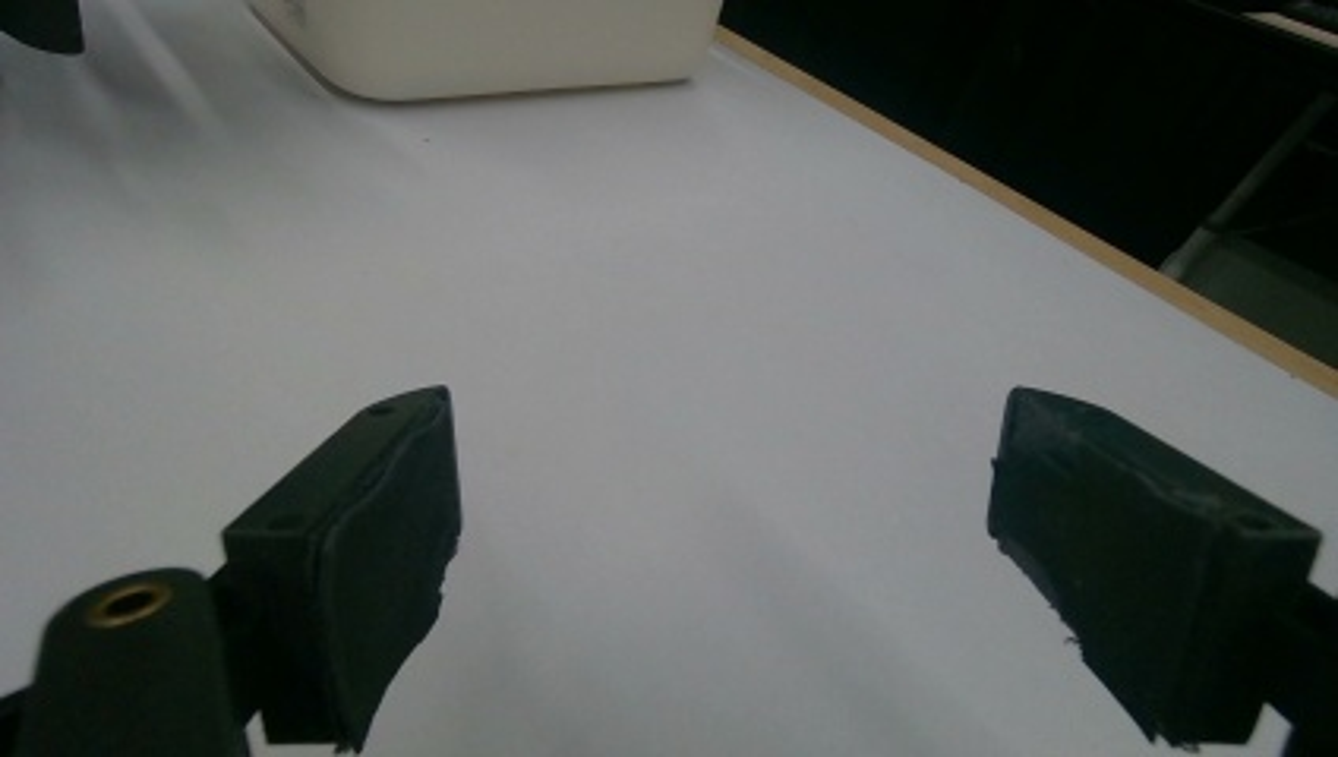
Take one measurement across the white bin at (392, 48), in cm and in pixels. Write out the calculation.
Actual span ≈ 23.1 cm
Edges: (295, 50), (705, 50)
Span in the image = 705 - 295 = 410 px
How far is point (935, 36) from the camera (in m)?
1.397
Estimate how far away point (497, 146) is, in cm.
32.4
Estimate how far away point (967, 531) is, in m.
0.210
